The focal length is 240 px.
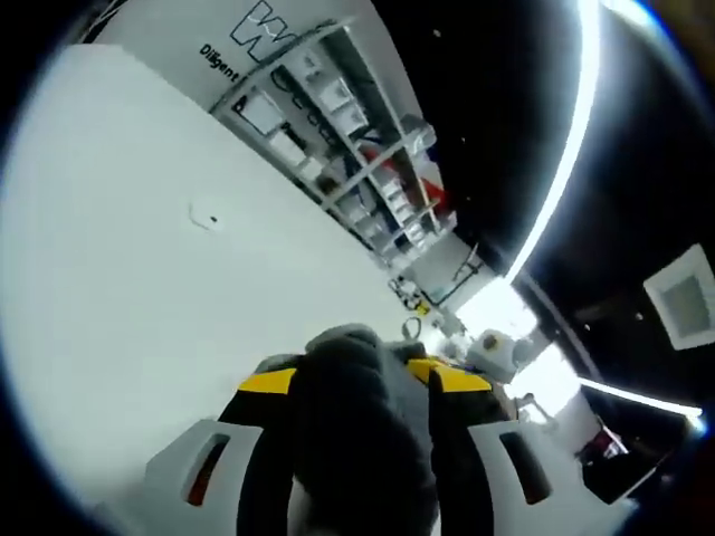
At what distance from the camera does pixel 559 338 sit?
13.377ft

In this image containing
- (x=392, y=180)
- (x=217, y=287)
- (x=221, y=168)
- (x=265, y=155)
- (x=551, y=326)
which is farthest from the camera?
(x=551, y=326)

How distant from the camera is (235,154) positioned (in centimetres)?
48.0

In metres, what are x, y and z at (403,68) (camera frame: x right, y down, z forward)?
(0.532, -2.512, 2.162)

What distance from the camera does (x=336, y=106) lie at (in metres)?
1.671

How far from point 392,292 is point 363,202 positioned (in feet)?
9.563

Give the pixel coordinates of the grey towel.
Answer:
[358, 447]

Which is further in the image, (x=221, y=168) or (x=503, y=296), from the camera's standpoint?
(x=503, y=296)

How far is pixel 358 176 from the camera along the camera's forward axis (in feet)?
7.814

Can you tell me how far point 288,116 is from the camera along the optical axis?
204.5 cm

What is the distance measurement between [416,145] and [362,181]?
42.33 inches

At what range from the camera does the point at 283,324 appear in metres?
0.215

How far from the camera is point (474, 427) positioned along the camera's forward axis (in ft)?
0.197

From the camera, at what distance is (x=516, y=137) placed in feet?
6.399

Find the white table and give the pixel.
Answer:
(145, 257)

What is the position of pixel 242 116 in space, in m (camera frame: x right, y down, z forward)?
(-1.005, -1.277, 1.514)

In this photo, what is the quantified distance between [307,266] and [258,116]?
1.936 metres

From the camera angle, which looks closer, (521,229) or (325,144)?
(325,144)

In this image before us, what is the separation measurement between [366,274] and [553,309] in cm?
501.9
